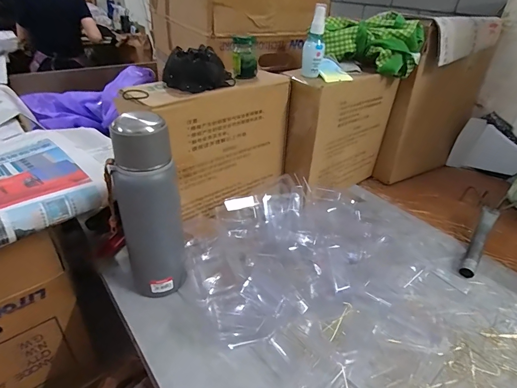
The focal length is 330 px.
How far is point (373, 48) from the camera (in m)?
0.64
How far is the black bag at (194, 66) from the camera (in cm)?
52.1
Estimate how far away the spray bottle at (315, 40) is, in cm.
59.8
